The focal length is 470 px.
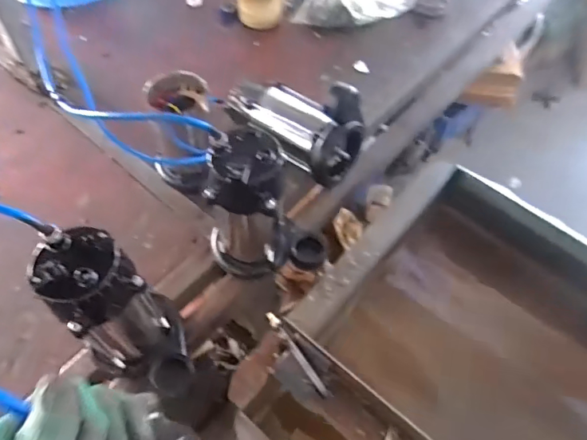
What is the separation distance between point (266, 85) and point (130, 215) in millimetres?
322

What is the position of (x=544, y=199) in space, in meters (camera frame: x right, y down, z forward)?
(1.071, -0.087, 2.010)

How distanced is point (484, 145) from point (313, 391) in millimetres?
1775

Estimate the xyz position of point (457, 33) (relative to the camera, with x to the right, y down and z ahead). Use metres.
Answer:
(0.350, -0.400, 1.006)

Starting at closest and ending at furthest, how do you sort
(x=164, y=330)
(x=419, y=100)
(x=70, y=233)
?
1. (x=70, y=233)
2. (x=164, y=330)
3. (x=419, y=100)

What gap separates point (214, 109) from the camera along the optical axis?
837mm

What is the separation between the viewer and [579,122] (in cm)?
189.9

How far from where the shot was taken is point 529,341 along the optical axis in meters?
0.745

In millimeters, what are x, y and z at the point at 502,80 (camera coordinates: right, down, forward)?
(691, -461, 1560)

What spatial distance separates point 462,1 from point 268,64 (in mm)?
488

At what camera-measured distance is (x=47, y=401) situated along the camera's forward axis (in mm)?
224

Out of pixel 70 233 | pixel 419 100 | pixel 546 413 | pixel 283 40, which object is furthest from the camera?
pixel 283 40

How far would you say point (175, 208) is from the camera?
2.474 ft

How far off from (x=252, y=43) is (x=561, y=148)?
4.977 feet

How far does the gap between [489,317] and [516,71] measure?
3.397 feet

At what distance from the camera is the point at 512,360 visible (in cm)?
73.7

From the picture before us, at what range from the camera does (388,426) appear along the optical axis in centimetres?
58.9

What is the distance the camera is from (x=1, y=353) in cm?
64.9

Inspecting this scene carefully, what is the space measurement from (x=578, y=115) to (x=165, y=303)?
6.242 feet

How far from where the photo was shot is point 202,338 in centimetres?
66.5

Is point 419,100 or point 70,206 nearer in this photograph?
point 70,206

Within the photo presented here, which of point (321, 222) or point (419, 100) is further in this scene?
point (419, 100)

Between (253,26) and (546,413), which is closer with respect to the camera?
(546,413)
